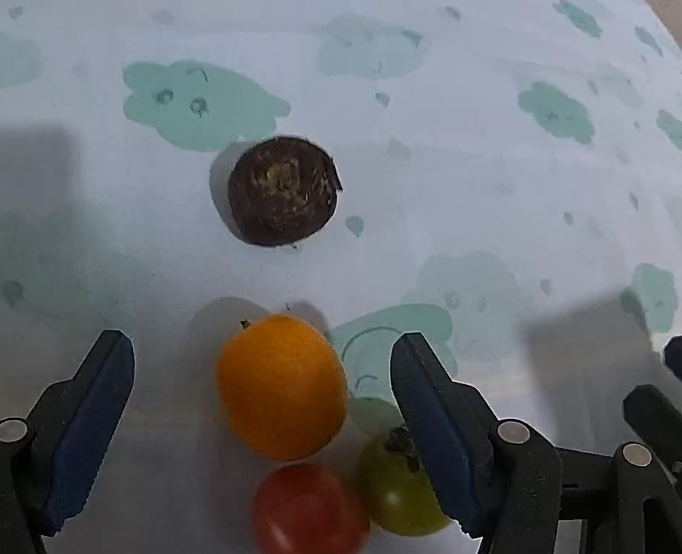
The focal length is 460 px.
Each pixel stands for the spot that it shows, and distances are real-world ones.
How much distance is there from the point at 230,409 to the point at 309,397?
0.022 metres

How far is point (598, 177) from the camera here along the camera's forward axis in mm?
241

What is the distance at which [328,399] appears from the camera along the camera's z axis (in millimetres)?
121

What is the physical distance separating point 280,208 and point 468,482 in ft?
0.325

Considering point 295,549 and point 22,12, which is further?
point 22,12

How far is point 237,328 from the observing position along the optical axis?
14.5cm

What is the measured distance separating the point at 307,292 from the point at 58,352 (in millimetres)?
84

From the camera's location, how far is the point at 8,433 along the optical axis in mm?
65

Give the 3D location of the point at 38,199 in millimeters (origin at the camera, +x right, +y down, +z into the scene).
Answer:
(-103, -24, 132)

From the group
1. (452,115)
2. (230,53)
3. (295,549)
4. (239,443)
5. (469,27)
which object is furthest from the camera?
(469,27)

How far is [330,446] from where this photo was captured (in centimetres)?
14.4

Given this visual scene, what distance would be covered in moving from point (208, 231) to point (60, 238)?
2.02 inches

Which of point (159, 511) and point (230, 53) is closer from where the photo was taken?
point (159, 511)

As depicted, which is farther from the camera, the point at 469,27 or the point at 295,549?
the point at 469,27

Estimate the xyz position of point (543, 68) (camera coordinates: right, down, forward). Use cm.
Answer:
(13.9, -12.9, 26.1)

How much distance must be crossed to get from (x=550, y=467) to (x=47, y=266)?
0.148 metres

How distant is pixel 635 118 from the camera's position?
291 millimetres

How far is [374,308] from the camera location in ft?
0.538

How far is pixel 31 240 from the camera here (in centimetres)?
12.8

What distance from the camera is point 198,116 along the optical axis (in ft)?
0.538

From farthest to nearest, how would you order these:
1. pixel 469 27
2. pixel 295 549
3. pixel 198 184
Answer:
pixel 469 27, pixel 198 184, pixel 295 549

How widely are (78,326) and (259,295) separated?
60 mm

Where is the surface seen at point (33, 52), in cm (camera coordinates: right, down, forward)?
(-12.8, -9.3, 14.6)
